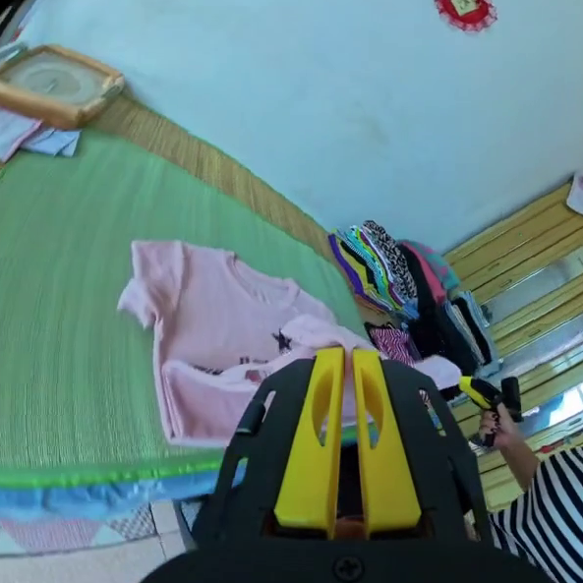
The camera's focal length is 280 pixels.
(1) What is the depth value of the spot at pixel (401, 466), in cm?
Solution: Estimated at 6.0 cm.
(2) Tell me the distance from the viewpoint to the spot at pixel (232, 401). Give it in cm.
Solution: 46.3 cm from the camera.
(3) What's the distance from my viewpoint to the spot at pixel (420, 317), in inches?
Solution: I'd estimate 58.8 in.
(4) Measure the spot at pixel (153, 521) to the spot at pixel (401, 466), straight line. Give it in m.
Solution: Just about 1.060 m.
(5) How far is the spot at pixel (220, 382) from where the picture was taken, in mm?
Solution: It's about 461 mm away.
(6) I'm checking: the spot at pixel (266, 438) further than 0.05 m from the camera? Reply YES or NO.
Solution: YES
